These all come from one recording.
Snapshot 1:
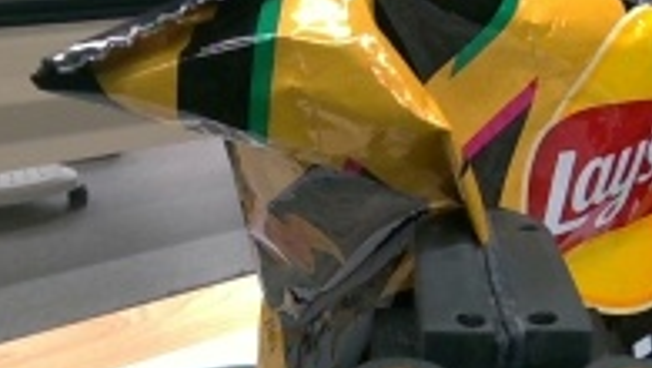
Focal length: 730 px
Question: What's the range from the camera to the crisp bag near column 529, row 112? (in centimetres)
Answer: 11.1

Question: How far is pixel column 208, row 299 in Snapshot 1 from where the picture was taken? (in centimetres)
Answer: 59.4

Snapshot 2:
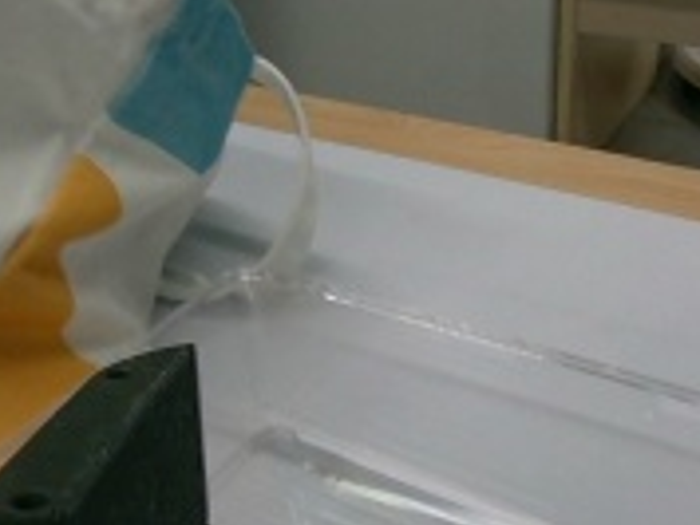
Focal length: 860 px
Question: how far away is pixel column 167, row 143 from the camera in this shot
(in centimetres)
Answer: 33.5

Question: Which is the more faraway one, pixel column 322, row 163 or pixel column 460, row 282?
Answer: pixel column 322, row 163

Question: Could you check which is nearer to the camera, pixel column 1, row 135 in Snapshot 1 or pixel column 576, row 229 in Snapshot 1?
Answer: pixel column 576, row 229 in Snapshot 1

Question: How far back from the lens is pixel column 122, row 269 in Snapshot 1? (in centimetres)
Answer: 172.4

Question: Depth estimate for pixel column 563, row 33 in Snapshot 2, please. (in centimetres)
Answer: 153.2

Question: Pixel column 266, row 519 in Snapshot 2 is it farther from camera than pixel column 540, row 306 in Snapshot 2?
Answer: Nope.

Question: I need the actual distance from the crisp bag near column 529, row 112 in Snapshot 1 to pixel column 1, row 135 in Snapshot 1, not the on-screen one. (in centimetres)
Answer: 147.9

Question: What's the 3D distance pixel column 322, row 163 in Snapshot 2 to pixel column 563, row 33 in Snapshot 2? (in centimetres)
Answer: 112.5

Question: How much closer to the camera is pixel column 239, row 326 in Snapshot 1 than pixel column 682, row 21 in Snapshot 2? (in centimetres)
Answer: 87.3

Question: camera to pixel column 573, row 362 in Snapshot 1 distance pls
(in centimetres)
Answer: 7.4

